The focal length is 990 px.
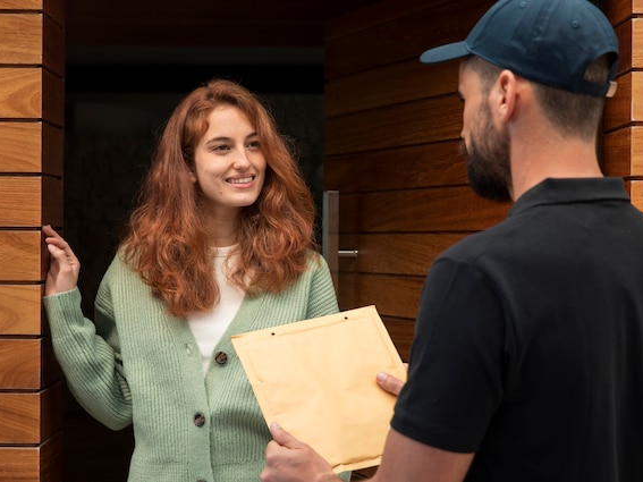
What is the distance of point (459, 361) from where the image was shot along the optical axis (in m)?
1.14

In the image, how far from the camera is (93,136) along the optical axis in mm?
6497

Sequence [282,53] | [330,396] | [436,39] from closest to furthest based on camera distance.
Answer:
[330,396] → [436,39] → [282,53]

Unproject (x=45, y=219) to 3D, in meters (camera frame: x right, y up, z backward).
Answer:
(-0.68, 0.05, -2.45)

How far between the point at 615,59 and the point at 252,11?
3.13 m

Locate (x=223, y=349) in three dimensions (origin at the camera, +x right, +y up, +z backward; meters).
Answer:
(-0.23, -0.25, -2.31)

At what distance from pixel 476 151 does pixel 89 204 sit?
5379 mm

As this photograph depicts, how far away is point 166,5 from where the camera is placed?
424 cm

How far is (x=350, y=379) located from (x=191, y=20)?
2.91 meters

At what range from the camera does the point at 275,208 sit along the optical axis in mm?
2478

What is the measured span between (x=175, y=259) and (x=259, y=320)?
26cm

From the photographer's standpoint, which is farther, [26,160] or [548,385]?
[26,160]

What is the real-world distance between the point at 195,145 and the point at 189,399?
0.63m

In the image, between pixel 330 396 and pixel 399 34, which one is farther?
pixel 399 34

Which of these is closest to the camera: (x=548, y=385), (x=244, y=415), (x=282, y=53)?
(x=548, y=385)

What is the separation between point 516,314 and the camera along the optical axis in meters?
1.13

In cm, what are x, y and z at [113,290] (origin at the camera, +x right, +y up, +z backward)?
(-50, -12, -239)

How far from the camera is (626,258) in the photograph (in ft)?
4.00

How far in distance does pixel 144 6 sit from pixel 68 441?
264 cm

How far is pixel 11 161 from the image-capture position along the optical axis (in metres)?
2.40

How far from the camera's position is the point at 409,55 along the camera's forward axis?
331 cm

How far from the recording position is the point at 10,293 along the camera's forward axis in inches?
94.3

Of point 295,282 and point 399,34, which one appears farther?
point 399,34
